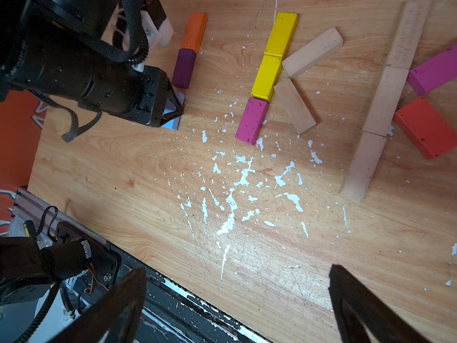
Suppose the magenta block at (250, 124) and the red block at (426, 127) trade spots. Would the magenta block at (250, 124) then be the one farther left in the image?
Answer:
No
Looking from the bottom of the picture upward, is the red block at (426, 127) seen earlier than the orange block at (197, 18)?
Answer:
Yes
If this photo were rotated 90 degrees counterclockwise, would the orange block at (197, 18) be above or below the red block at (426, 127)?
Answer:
Below
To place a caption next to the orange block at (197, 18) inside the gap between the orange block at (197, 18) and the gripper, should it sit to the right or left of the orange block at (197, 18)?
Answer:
Right
